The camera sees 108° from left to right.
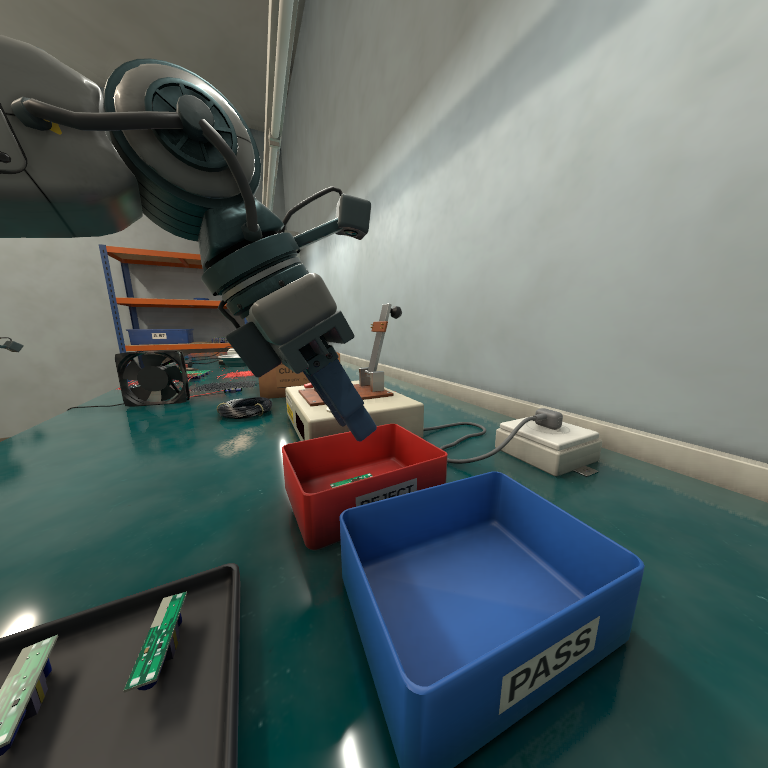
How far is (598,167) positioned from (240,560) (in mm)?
632

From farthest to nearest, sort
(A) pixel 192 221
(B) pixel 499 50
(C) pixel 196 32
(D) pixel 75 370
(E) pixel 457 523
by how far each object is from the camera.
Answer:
(D) pixel 75 370, (C) pixel 196 32, (B) pixel 499 50, (E) pixel 457 523, (A) pixel 192 221

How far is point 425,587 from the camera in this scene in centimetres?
18.2

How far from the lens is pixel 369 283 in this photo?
1127 millimetres

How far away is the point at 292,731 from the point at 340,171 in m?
1.656

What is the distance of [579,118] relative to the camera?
409 millimetres

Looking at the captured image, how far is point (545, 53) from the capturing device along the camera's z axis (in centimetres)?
44.3

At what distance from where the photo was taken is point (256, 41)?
175.2cm

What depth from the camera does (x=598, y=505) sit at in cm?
26.8

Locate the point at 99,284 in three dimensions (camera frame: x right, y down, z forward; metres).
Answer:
(-2.323, -0.812, 2.257)

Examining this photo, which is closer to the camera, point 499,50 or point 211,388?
point 499,50

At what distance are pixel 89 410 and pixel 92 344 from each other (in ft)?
8.237

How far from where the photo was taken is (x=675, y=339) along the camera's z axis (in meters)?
0.340

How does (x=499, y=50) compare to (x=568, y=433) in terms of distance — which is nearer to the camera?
(x=568, y=433)

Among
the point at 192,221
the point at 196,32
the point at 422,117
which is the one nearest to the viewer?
the point at 192,221

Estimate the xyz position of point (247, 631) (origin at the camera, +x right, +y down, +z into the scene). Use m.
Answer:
(-0.078, 0.142, 0.159)

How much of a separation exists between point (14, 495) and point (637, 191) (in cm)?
80.7

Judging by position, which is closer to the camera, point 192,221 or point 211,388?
point 192,221

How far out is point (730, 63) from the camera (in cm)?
28.4

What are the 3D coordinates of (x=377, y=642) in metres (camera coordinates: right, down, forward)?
(-0.003, 0.113, 0.121)

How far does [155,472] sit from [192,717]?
0.291 metres

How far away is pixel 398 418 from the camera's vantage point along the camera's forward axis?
392mm

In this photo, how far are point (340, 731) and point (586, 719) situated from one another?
0.108m
